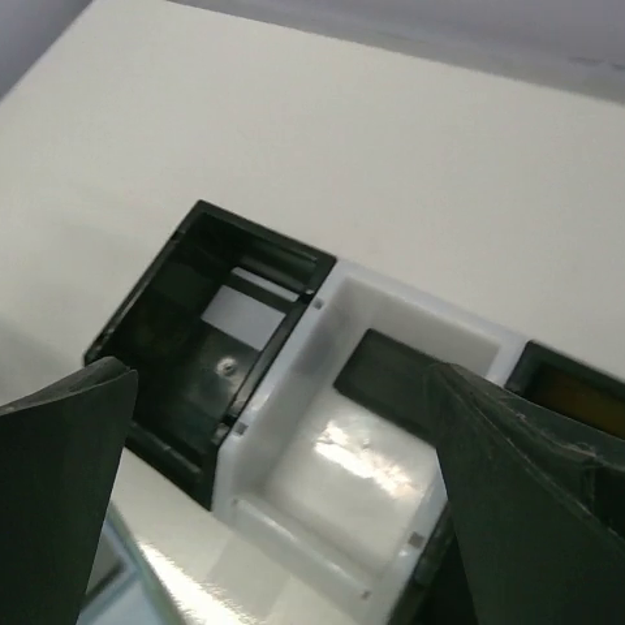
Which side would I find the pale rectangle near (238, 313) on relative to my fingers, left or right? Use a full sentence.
Measured against the claw, the pale rectangle near (238, 313) lies left.
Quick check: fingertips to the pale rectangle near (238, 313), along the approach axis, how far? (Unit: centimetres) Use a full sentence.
Depth-wise, along the approach, the pale rectangle near (238, 313) lies in front of the fingers by 18.1 cm.
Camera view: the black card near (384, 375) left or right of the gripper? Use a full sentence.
To line up with the black card near (384, 375), the gripper must shift right.
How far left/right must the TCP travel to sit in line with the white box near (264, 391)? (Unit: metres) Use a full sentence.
The left/right displacement of the white box near (264, 391) relative to the tool tip is 0.012 m to the left.
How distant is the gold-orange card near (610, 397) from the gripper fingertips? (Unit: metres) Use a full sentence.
The distance from the fingertips to the gold-orange card near (610, 397) is 0.212 m.
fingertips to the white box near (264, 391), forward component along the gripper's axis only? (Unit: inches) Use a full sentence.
Looking down the gripper's axis, the fingertips are behind the white box near (264, 391) by 3.0 in.
